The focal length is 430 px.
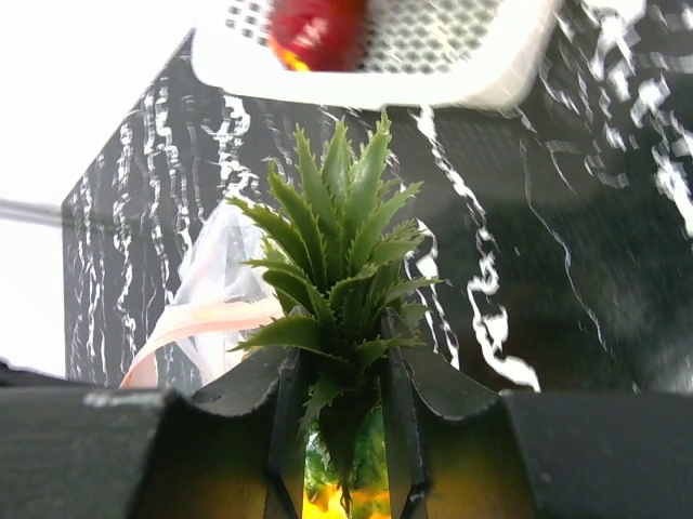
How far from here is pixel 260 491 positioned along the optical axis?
0.217 feet

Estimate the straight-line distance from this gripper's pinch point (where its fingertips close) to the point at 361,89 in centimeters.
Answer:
12.6

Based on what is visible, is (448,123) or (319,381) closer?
(319,381)

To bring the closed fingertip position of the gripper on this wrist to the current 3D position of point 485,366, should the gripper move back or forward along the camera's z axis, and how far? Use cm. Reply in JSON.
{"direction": "forward", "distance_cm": 11.5}

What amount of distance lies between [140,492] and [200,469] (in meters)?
0.013

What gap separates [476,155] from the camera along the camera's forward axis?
0.284m

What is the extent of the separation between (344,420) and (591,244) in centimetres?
18.2

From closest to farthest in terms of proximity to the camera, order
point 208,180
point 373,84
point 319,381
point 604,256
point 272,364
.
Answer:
point 272,364 → point 319,381 → point 373,84 → point 604,256 → point 208,180

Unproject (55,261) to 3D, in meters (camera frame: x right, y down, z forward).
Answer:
(-0.556, -0.006, 0.790)

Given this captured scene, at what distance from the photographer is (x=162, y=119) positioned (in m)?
0.584

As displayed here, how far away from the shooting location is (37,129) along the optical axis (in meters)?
0.655

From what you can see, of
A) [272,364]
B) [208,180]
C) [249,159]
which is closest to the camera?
[272,364]

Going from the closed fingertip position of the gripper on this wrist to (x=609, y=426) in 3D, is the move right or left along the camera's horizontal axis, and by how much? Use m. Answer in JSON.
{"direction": "right", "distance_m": 0.022}

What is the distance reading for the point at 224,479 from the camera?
0.053 metres

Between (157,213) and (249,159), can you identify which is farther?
(157,213)

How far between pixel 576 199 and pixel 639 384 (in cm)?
10.4

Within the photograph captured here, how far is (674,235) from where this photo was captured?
212 mm

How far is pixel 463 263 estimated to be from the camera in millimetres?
281

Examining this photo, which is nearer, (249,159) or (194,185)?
(249,159)

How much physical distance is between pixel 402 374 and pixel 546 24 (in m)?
0.272

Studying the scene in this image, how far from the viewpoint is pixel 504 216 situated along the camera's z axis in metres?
0.268

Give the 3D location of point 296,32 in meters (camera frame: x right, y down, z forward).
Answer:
(-0.040, -0.169, 0.307)

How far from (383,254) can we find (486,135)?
0.195 m

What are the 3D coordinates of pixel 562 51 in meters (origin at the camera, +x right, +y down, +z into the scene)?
(0.129, -0.130, 0.256)

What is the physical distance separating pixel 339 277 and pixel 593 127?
7.99 inches

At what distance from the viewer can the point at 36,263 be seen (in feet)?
2.538

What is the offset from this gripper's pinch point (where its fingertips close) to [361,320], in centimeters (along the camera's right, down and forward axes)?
(0.5, -0.3, -2.6)
